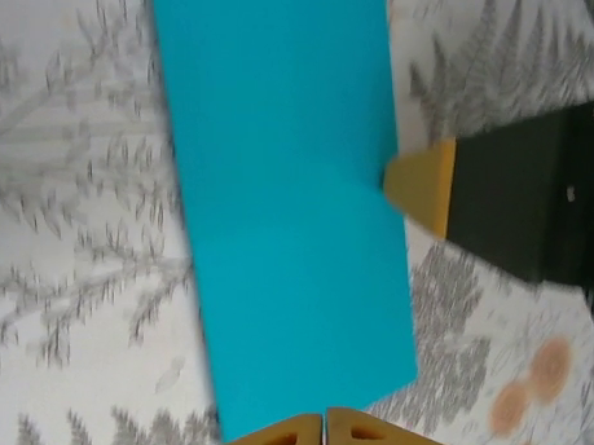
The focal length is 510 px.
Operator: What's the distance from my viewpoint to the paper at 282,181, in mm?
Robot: It's 187 mm away.
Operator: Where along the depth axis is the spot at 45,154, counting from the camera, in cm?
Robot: Estimated at 14.7 cm.
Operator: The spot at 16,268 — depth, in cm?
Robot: Looks like 14.4 cm.
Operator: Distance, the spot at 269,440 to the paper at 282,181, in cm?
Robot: I'd say 12.0 cm.
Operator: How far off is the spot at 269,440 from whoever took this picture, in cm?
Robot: 7.8 cm.
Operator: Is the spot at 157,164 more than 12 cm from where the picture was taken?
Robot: Yep.
